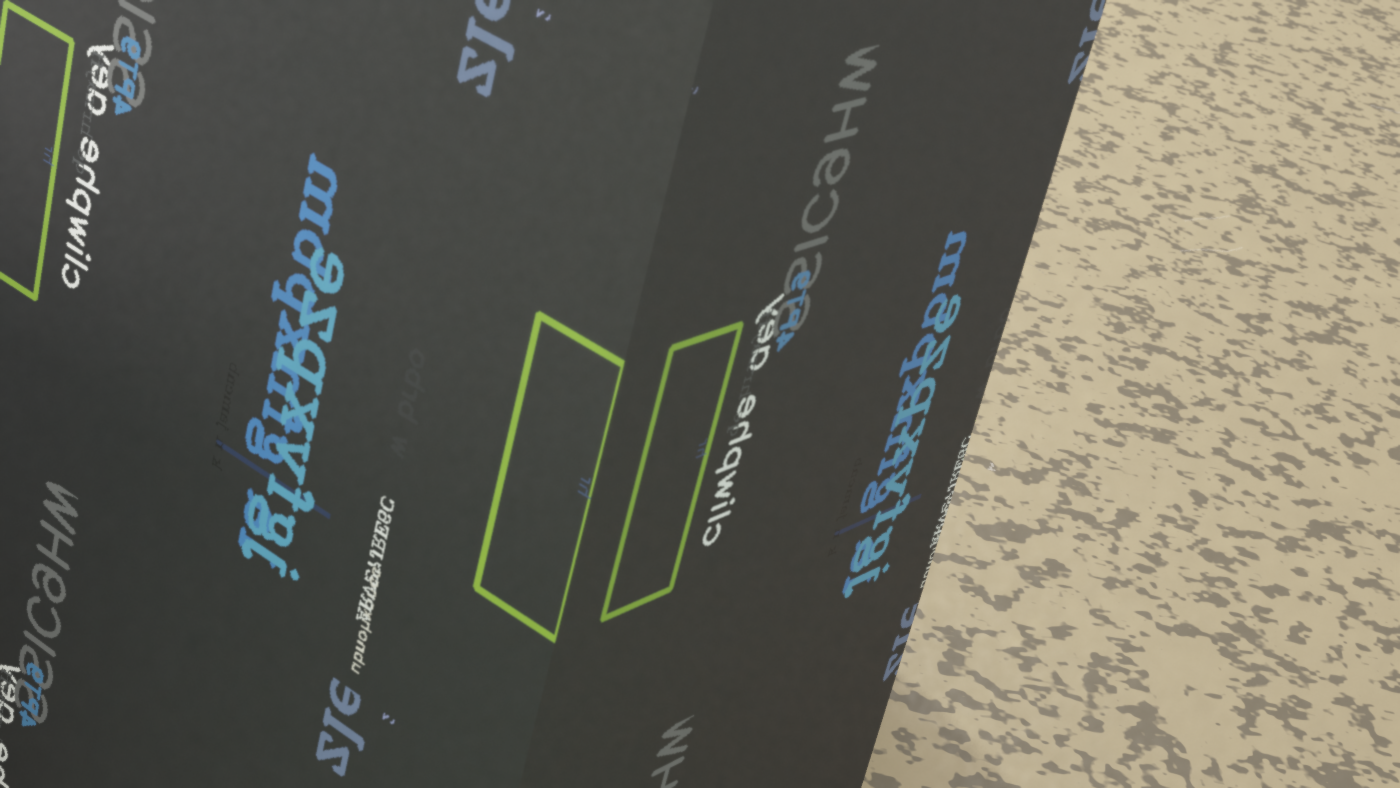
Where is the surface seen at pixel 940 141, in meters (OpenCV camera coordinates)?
(0.021, -0.022, 0.249)

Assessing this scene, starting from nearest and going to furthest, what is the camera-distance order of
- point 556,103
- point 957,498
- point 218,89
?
point 556,103 → point 218,89 → point 957,498

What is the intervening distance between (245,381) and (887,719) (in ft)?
0.67

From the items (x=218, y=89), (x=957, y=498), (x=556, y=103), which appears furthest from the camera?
(x=957, y=498)

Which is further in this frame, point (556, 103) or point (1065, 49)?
point (1065, 49)

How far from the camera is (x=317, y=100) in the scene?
239 mm

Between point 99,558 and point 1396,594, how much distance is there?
305 millimetres

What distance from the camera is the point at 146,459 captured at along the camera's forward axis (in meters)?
0.26

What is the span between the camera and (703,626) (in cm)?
25.5

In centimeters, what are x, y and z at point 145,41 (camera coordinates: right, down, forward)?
(-4.8, -3.1, 25.0)

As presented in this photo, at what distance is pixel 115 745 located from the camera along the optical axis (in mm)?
275

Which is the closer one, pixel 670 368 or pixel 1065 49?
pixel 670 368

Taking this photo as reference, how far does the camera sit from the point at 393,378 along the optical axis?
24.1 centimetres

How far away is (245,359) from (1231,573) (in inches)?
11.44

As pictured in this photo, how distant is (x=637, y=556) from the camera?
0.788ft

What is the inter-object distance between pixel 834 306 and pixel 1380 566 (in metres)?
0.30

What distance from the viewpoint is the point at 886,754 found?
430 millimetres

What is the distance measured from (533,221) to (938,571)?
0.27m

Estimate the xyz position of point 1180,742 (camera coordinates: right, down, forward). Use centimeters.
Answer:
(7.5, 5.5, 45.2)

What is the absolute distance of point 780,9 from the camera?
8.62 inches

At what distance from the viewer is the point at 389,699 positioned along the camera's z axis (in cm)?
25.0

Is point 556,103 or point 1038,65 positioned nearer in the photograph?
point 556,103

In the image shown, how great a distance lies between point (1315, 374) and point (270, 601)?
1.240ft
